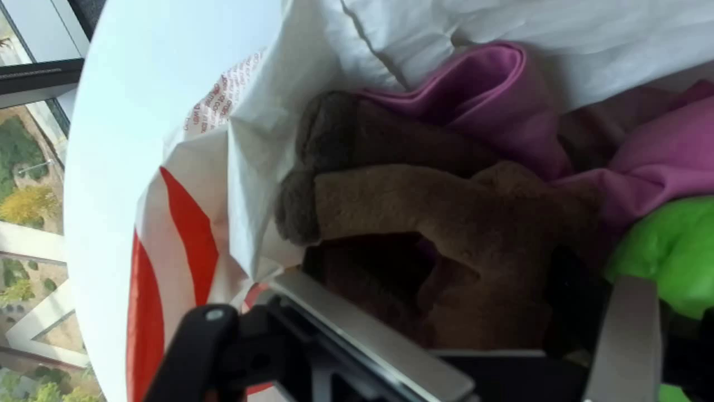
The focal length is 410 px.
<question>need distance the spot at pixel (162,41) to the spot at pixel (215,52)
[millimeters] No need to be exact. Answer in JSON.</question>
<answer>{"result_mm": 37}</answer>
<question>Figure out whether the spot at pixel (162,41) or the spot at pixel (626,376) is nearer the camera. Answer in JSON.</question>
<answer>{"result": "spot at pixel (626,376)"}</answer>
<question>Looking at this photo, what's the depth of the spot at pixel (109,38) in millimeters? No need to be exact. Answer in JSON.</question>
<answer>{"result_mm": 270}</answer>
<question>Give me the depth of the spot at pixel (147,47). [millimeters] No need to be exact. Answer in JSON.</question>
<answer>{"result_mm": 266}</answer>
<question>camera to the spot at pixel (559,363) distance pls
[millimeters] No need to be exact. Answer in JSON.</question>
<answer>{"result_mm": 92}</answer>
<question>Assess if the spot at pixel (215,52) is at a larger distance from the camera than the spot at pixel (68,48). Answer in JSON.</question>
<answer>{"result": false}</answer>
